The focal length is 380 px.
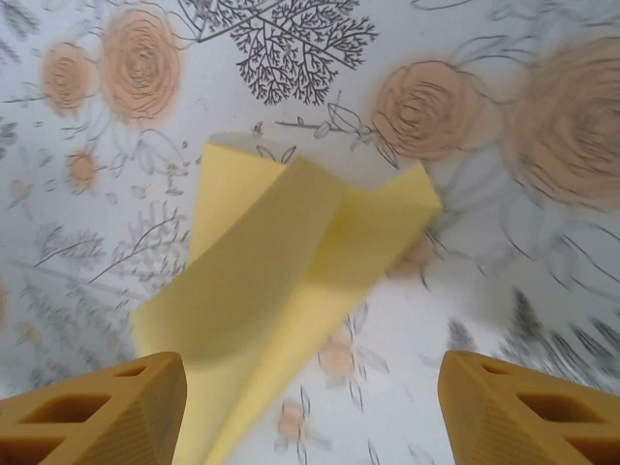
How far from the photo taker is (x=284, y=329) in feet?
0.424

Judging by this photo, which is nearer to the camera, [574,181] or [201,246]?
[574,181]

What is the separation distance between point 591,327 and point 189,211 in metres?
0.130

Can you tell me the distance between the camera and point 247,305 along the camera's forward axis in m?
0.115

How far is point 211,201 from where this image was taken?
13.8cm

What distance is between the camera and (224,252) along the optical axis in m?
0.115

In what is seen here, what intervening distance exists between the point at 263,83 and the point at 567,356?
4.63 inches

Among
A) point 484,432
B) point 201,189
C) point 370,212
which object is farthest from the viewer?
point 201,189

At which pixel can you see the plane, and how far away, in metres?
[281,262], 0.112 metres

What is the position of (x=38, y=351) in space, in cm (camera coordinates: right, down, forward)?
(-14.5, 6.4, 20.2)

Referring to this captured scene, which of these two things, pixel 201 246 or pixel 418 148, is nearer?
pixel 418 148

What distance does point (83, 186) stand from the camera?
0.542ft

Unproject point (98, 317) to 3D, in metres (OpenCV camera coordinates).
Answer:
(-0.099, 0.040, 0.176)

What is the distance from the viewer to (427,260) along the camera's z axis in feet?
0.362

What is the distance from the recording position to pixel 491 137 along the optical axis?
0.098m

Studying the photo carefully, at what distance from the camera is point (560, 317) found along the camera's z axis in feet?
0.325

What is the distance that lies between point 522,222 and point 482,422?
52 millimetres

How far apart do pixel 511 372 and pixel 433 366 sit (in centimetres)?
3.9
